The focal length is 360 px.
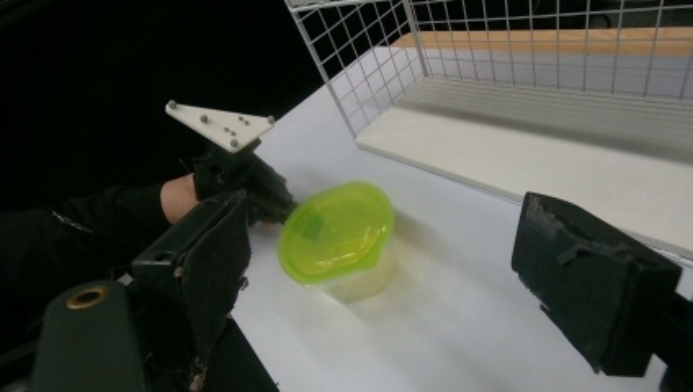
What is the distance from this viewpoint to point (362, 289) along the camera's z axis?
310 millimetres

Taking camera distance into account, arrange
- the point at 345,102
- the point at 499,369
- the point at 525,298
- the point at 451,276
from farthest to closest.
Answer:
the point at 345,102 > the point at 451,276 > the point at 525,298 > the point at 499,369

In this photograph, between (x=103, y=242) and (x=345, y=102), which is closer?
(x=103, y=242)

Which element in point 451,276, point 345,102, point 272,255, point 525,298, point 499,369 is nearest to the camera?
point 499,369

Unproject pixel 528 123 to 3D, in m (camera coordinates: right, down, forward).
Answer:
(0.187, -0.074, 0.363)

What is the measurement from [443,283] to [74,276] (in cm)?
42.1

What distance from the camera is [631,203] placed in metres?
0.260

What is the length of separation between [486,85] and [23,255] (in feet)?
1.887

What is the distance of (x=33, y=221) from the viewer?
1.346 ft

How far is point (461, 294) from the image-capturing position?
0.910 feet

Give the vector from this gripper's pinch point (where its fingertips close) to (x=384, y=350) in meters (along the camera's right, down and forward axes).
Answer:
(0.021, 0.112, 0.159)

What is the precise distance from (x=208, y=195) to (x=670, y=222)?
36.9cm

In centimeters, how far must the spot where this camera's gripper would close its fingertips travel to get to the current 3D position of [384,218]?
17.1

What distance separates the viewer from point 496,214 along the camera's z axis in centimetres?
31.7

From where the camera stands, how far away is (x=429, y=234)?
332 mm

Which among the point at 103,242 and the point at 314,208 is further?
the point at 103,242

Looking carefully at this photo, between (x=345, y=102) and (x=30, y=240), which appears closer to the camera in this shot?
(x=30, y=240)

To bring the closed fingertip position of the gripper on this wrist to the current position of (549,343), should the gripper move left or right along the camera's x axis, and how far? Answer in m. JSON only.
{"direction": "right", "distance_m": 0.124}

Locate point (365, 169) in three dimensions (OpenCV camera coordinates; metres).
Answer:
(0.024, -0.033, 0.441)

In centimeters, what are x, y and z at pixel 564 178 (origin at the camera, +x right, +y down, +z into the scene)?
(18.5, -1.4, 29.8)

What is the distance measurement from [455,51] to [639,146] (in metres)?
0.321

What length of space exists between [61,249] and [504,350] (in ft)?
1.517

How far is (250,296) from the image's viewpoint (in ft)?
1.200

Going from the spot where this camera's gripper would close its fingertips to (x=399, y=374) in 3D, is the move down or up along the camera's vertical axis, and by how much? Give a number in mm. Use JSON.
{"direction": "down", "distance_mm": 122}

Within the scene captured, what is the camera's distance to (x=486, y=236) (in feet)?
1.004

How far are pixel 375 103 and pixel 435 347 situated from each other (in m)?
0.381

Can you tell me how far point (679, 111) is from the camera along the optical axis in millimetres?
300
